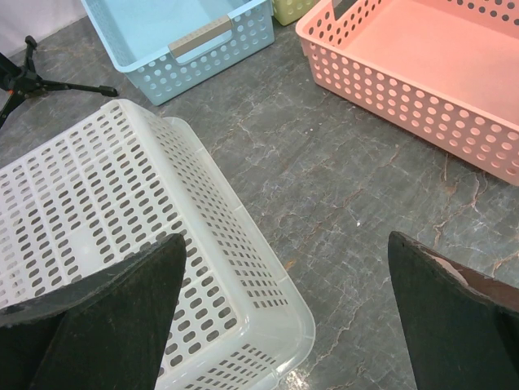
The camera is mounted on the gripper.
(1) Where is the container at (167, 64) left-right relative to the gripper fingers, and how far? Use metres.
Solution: 0.144 metres left.
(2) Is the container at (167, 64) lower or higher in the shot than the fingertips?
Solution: Higher.
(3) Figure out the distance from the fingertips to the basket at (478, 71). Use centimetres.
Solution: About 40.5 centimetres.
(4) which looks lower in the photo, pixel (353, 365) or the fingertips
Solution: Pixel (353, 365).
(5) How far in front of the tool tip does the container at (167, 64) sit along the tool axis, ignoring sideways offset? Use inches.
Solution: About 12.5 inches.
